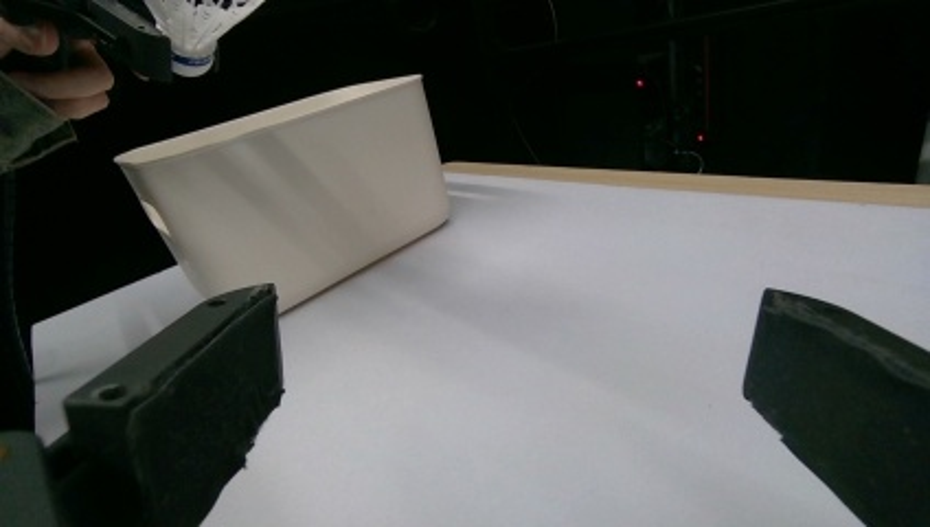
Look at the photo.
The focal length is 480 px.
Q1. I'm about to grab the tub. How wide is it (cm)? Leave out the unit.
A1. 24.4

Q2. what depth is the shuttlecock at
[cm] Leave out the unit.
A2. 22.5

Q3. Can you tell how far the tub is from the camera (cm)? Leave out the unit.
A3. 38.9

